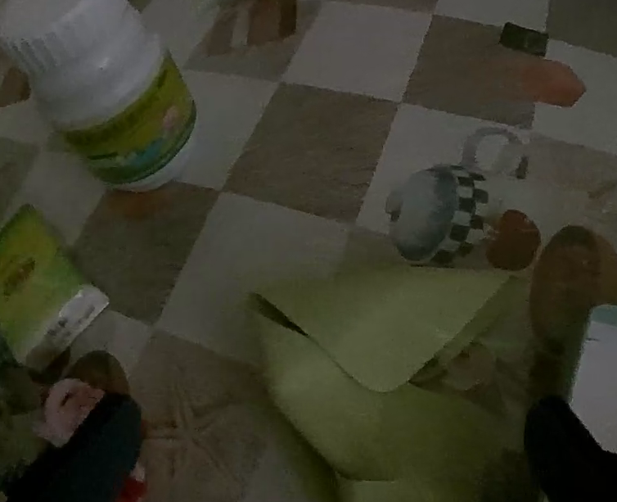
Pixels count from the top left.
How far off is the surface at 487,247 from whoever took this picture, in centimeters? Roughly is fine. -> Around 19 cm.
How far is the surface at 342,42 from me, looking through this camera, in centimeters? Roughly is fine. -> The depth is 25 cm.
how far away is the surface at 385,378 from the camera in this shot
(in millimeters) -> Around 157 mm.
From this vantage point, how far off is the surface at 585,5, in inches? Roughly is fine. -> Maybe 9 in.
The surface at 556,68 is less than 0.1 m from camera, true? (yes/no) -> No.
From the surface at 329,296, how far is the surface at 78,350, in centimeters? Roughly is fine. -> Somewhere around 12 cm.
